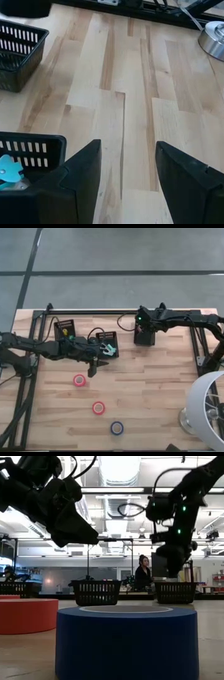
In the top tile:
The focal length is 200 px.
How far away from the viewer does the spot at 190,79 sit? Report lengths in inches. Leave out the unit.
15
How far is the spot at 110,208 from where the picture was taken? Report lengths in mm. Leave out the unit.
211
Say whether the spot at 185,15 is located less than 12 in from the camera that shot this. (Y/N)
N
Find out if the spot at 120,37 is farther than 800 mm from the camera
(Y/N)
N
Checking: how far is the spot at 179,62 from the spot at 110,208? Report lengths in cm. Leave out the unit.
32
